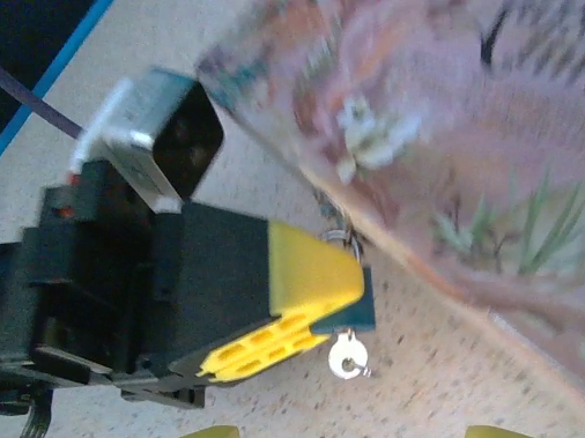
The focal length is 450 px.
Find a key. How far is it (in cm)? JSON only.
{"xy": [347, 356], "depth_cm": 16.8}
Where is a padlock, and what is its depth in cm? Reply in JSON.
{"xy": [362, 306], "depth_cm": 16.7}
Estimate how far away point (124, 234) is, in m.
0.150
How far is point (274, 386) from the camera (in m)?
0.238
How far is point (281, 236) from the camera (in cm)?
15.3
